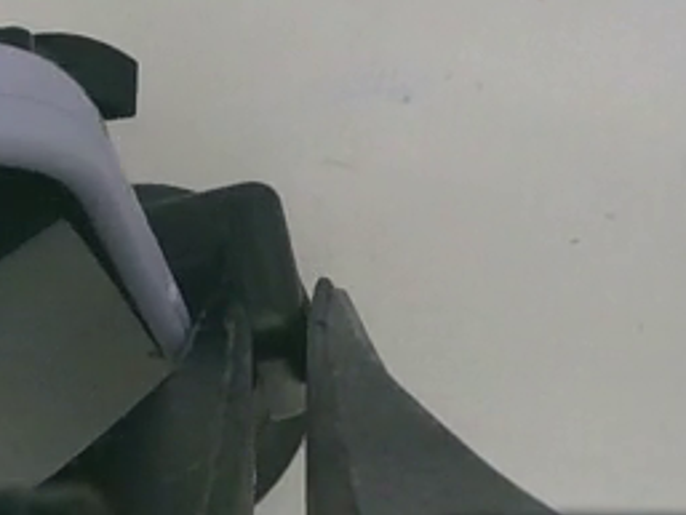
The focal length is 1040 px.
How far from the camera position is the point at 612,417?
13.29 inches

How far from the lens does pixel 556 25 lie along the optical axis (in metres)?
0.394

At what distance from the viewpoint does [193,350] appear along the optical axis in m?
0.117

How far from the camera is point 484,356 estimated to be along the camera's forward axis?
341 millimetres

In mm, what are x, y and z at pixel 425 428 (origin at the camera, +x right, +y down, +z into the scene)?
(7, 16, 97)

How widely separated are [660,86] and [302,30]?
0.134 metres

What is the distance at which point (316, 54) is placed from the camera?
1.240 feet

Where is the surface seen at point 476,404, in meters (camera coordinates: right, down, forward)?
(0.042, 0.046, 0.334)

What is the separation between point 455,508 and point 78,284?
8.1cm

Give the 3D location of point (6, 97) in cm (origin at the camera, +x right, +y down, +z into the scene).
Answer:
(-3.4, -1.6, 10.2)

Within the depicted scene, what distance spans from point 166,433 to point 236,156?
0.886 feet

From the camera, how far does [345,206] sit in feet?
1.168

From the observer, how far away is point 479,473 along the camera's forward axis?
0.086 m

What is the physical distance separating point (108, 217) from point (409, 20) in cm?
29.0

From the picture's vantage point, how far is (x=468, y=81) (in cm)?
38.1

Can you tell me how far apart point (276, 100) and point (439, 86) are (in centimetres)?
6.0

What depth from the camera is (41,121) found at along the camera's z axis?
104 millimetres

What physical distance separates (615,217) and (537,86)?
0.185 feet
